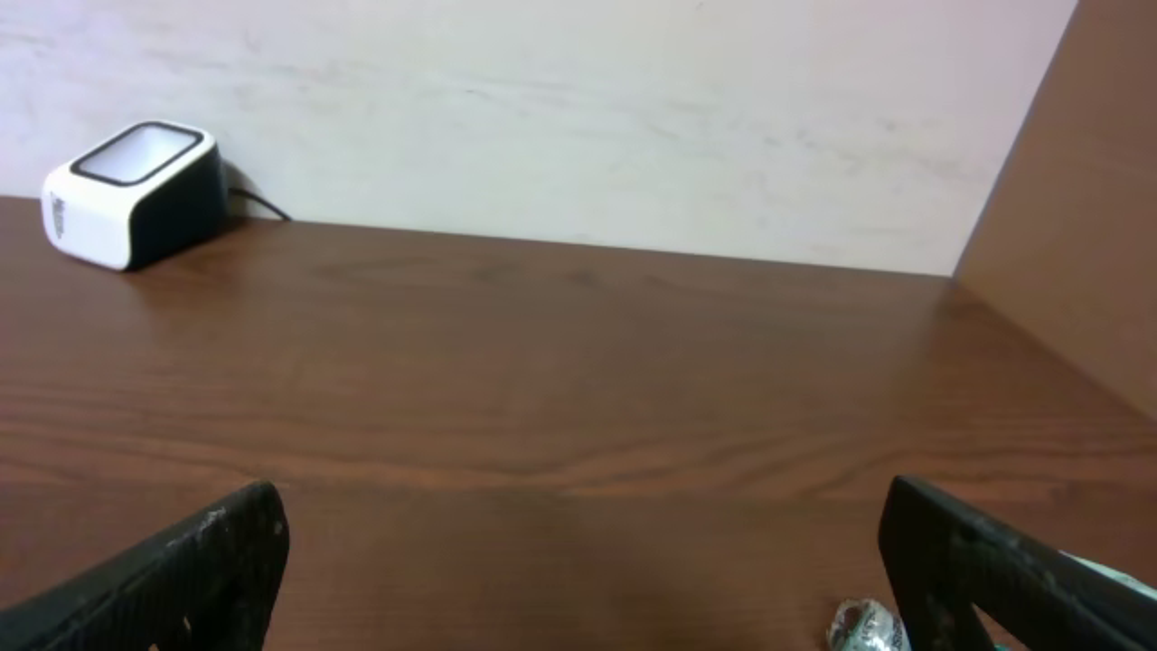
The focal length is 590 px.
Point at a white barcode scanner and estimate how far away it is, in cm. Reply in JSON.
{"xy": [134, 198], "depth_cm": 42.5}
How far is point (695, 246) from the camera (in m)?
0.653
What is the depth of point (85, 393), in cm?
33.3
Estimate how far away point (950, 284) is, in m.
0.669
